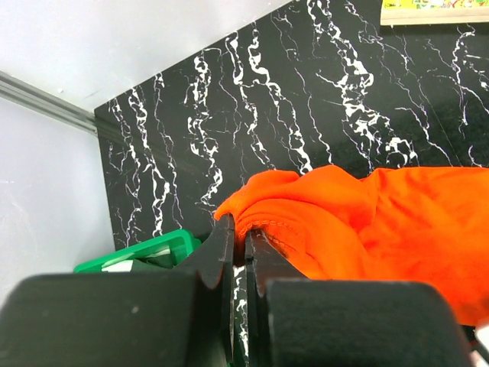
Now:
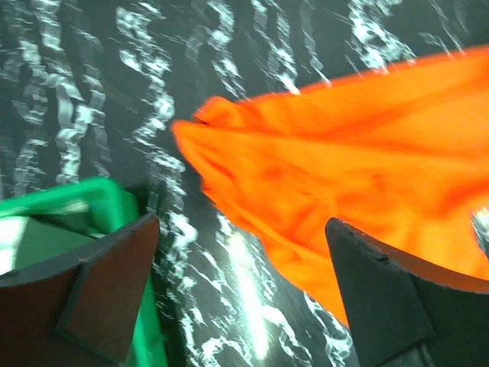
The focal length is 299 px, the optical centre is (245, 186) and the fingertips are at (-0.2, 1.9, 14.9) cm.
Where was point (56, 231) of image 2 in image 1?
[153, 266]
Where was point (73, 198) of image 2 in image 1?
[163, 245]
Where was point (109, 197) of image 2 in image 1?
[185, 243]
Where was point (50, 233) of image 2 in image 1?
[149, 269]
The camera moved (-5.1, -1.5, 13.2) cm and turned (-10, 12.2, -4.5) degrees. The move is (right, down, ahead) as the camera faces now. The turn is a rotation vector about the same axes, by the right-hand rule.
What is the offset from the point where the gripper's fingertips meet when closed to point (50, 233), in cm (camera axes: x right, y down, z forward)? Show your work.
Match in image 1: (149, 269)
Lens distortion: small
Corrected for the turn = (149, 269) rotated by (10, -12.2, 4.5) degrees = (72, 209)
Disparity in y = 209 - 233 = -24 px
Pixels from centre = 209 - 186 = 23 px
Depth = (focal length * move down - pixels from centre * move ahead) / disparity = (299 * (-1.5) - 23 * 13.2) / (-24) = (-448.5 - 303.6) / (-24) = -752.1 / (-24) = 31.3 cm
Right of the camera ~ -20.8 cm
Down from the camera ~ 5.0 cm
Offset = (right, down, depth) - fingertips = (-20.8, 5.0, 31.3) - (-0.2, 1.9, 14.9) = (-20.6, 3.1, 16.4) cm
Between the fingers? no
